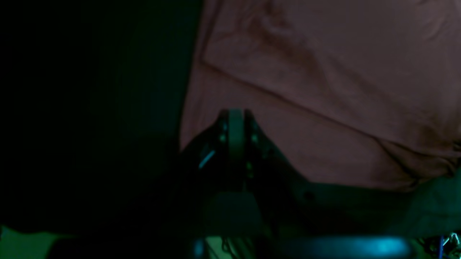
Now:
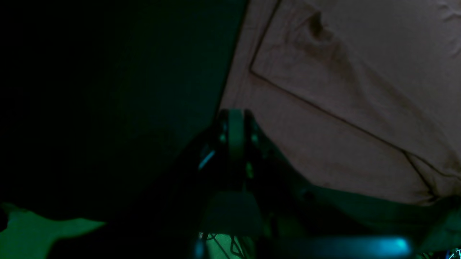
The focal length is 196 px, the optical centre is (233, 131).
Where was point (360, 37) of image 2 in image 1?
[319, 22]
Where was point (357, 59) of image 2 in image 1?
[318, 45]
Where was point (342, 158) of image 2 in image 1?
[311, 149]
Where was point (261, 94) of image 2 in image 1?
[215, 87]
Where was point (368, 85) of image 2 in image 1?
[332, 71]
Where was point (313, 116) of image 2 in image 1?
[276, 106]
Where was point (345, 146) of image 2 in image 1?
[313, 136]
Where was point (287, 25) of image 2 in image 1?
[238, 12]
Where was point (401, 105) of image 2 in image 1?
[368, 90]
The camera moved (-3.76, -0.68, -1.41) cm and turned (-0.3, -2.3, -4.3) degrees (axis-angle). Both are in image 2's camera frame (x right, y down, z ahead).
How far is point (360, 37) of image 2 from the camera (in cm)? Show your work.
Same point in image 1: (319, 22)
Lens distortion: small
With the camera's turn undone = (319, 22) rotated by (0.3, 2.3, 4.3) degrees = (337, 26)
Parallax in x = 337 - 360 = -23 px
Pixels from centre = 337 - 233 = 104 px
Depth = (focal length * move right - pixels from centre * move ahead) / parallax = (196 * (-3.76) - 104 * (-1.41)) / (-23) = (-736.96 - (-146.64)) / (-23) = -590.32 / (-23) = 25.7 cm
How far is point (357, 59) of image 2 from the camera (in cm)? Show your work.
Same point in image 1: (318, 45)
Lens distortion: small
With the camera's turn undone = (318, 45) rotated by (0.3, 2.3, 4.3) degrees = (334, 49)
Parallax in x = 334 - 357 = -23 px
Pixels from centre = 334 - 233 = 101 px
Depth = (focal length * move right - pixels from centre * move ahead) / parallax = (196 * (-3.76) - 101 * (-1.41)) / (-23) = (-736.96 - (-142.41)) / (-23) = -594.55 / (-23) = 25.8 cm
